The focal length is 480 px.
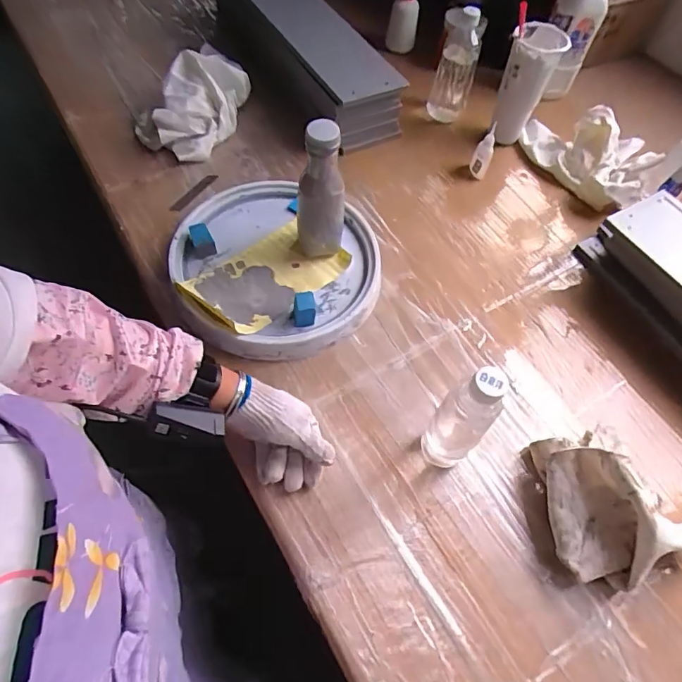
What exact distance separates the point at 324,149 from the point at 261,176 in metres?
0.28

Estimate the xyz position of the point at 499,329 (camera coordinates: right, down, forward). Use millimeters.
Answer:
(233, -17, 704)

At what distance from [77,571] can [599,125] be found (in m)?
0.95

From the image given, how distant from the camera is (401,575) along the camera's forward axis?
0.53 meters

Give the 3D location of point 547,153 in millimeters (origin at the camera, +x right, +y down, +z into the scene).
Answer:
(375, -339, 869)

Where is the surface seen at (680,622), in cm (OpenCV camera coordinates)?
(36.9, 30.6, 52.0)

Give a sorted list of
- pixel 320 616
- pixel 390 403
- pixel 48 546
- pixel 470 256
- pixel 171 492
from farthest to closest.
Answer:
pixel 171 492 → pixel 470 256 → pixel 390 403 → pixel 320 616 → pixel 48 546

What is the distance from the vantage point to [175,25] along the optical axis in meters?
1.06

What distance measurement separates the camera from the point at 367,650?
48.8cm

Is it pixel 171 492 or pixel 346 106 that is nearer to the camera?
pixel 346 106

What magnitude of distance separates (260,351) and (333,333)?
10.0 cm

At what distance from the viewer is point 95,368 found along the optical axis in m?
0.41

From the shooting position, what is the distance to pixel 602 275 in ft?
2.49

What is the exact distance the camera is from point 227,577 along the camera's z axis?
0.89m

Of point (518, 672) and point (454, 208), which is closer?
point (518, 672)

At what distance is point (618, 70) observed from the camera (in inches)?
42.29

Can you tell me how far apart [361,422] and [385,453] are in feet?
0.16

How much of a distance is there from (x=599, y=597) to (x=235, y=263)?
608 mm

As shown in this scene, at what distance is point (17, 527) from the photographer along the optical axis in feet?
0.72

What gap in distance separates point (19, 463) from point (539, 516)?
21.23 inches

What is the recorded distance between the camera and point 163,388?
17.60 inches

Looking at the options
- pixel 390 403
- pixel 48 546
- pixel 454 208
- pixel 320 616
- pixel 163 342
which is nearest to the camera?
pixel 48 546

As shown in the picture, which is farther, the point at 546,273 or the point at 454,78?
the point at 454,78
